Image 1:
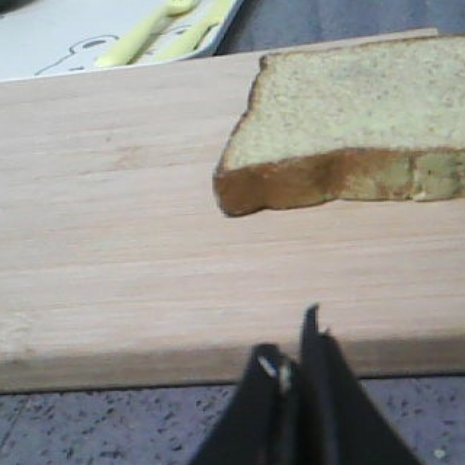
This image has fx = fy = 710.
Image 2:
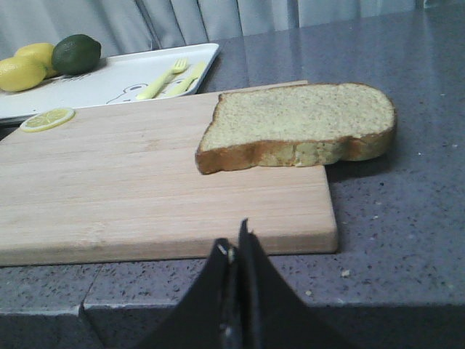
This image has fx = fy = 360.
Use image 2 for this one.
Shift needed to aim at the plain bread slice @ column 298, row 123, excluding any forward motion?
0.047m right, 0.006m up
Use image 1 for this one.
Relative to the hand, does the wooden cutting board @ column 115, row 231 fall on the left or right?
left
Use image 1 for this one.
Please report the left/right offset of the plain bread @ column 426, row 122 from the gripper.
0.048m right
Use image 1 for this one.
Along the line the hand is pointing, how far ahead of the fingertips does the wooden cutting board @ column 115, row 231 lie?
0.146m
